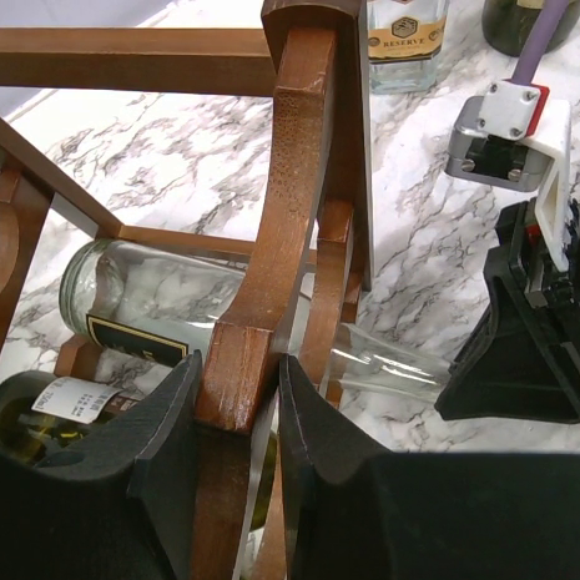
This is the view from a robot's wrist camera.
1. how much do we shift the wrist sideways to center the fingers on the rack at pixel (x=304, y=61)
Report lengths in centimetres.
1.9 centimeters to the right, roughly.
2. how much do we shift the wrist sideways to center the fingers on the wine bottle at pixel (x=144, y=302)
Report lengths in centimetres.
7.2 centimeters to the left, roughly.
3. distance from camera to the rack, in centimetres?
Maybe 14.1 centimeters.
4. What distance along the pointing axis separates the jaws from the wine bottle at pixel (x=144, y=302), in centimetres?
12.8 centimeters.
